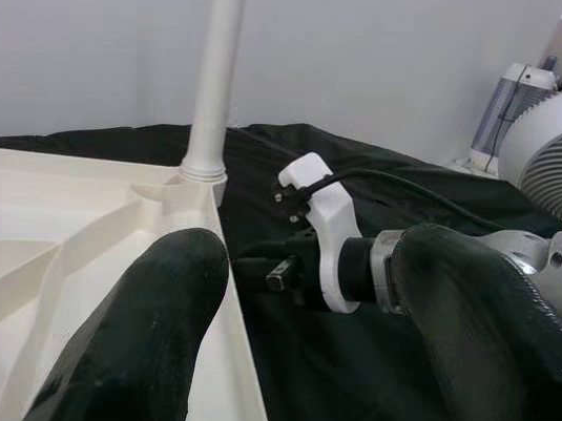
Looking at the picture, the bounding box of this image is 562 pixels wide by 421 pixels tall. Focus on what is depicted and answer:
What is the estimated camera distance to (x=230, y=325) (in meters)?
0.297

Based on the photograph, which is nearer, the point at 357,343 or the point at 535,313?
the point at 535,313

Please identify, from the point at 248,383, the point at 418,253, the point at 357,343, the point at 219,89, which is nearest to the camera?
the point at 418,253

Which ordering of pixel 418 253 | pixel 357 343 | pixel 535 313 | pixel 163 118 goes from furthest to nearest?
pixel 163 118
pixel 357 343
pixel 418 253
pixel 535 313

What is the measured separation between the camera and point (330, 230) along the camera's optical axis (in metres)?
0.314

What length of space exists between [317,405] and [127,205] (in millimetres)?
244

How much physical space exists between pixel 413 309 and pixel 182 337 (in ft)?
0.168

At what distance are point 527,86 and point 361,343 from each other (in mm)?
1016

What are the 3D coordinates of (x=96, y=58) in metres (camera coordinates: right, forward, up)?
(-0.254, 0.584, 0.209)

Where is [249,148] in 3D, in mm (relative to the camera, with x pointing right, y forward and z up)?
(-51, 690, 99)

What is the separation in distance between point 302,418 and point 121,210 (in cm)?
23.7

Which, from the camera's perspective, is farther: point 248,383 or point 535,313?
point 248,383

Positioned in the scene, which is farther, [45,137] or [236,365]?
[45,137]

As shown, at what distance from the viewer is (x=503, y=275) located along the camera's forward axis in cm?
7.0

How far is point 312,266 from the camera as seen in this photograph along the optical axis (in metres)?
0.325

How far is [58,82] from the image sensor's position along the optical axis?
567mm

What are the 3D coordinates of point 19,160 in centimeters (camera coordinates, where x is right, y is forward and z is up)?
(-23.9, 38.7, 4.6)

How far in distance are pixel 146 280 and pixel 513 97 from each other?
49.16 inches

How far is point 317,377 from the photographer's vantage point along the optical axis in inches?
12.03

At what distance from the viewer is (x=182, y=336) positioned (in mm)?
70

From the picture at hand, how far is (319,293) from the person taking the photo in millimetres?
326

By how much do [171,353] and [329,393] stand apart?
0.259 meters

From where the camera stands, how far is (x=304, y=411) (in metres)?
0.279
